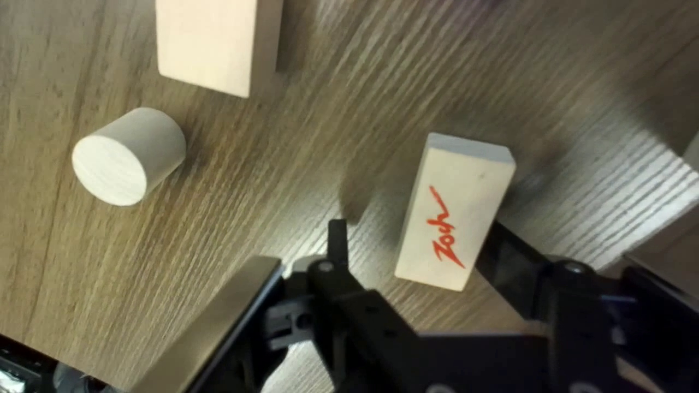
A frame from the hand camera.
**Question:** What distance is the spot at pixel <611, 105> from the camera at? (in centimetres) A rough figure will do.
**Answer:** I'd say 13cm.

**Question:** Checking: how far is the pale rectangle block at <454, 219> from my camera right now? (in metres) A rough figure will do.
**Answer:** 0.14m.

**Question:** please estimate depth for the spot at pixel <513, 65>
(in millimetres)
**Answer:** Around 131mm.

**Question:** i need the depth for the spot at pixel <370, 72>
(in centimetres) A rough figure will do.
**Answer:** 14cm from the camera.

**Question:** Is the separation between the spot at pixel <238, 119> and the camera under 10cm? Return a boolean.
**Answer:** false

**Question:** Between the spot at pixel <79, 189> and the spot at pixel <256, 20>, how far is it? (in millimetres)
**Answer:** Around 141mm, point to point.

